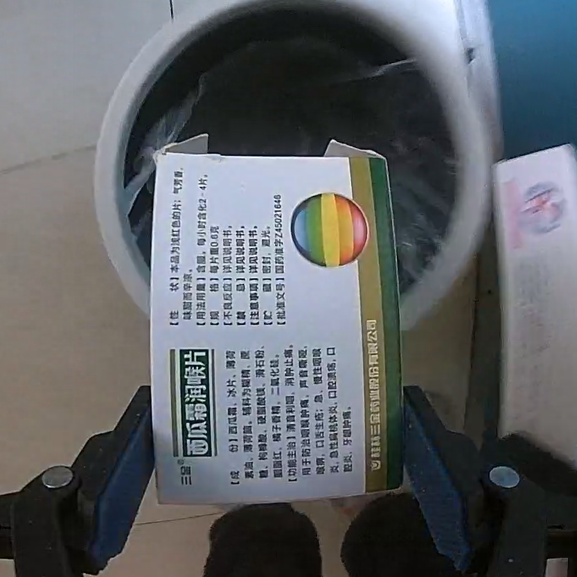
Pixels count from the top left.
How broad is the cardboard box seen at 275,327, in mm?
Approximately 66mm

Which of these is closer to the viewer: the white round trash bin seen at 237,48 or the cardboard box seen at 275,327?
The cardboard box

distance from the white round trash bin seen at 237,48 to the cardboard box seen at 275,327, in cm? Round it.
Approximately 23cm

